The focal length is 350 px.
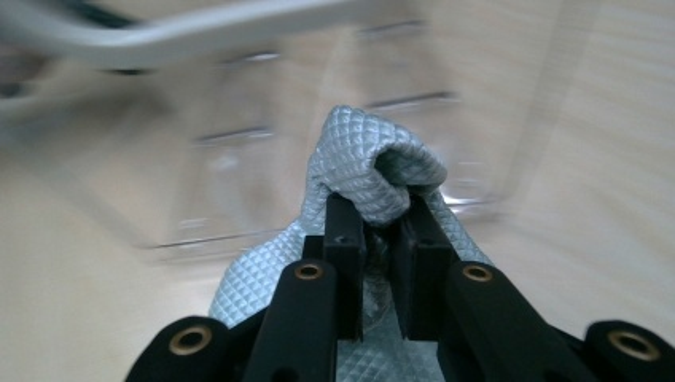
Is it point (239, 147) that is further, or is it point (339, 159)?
point (239, 147)

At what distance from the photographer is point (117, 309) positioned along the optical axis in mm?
145

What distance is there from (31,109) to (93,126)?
77 millimetres

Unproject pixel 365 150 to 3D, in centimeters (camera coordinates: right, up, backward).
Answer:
(0.7, 1.0, -8.5)

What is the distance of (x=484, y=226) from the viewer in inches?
5.53

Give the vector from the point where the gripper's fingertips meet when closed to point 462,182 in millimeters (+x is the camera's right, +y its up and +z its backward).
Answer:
(48, 10, -44)

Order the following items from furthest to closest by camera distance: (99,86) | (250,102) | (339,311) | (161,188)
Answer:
(99,86) → (250,102) → (161,188) → (339,311)

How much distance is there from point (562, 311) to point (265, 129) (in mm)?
165

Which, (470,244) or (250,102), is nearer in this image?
(470,244)

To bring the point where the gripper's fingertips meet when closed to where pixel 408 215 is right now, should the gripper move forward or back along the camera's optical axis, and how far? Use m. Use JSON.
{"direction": "back", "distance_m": 0.025}

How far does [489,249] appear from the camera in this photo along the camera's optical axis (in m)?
0.134

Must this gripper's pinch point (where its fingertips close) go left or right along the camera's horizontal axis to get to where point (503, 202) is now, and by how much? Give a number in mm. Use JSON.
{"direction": "right", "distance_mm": 61}

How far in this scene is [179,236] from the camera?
164 millimetres

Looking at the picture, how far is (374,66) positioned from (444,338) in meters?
0.188

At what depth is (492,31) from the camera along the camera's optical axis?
22.5 centimetres

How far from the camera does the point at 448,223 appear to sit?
0.320 feet

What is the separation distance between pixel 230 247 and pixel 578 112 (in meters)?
0.180

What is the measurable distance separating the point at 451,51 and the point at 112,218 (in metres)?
0.219

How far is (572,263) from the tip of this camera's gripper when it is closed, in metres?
0.081

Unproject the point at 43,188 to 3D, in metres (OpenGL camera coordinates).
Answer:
(-0.173, 0.001, -0.202)

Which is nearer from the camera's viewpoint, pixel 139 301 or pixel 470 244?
pixel 470 244

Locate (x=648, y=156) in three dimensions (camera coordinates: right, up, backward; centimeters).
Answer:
(13.4, 1.5, -14.8)

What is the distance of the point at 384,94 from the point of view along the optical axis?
203 millimetres

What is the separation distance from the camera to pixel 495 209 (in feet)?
0.474

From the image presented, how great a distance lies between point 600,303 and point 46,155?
30.3 centimetres

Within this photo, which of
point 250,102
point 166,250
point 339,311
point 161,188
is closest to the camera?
point 339,311

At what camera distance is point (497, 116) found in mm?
177
